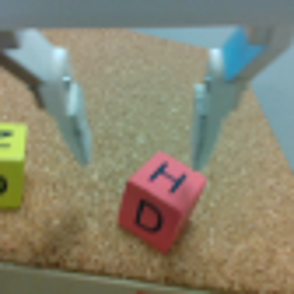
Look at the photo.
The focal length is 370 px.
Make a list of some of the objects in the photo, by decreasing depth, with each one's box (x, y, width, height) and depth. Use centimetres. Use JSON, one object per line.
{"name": "yellow letter cube", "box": [0, 122, 28, 88], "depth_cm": 20.3}
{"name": "red letter cube", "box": [119, 150, 87, 102], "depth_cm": 18.8}

